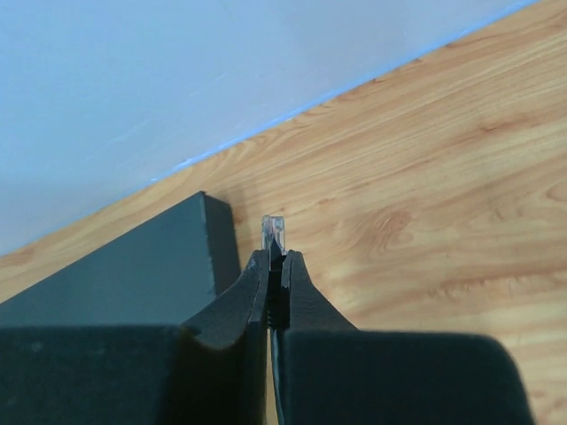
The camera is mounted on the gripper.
> Who's farther from the camera here, the surface at (x=565, y=375) or the surface at (x=192, y=27)? Return JSON.
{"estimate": "surface at (x=192, y=27)"}
> Camera distance of the surface at (x=228, y=401), in m? Roughly is fine. Return JSON.
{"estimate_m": 0.06}
> From the camera, how far is the surface at (x=267, y=307), in m? Roughly is fine. Return JSON.
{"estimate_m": 0.09}
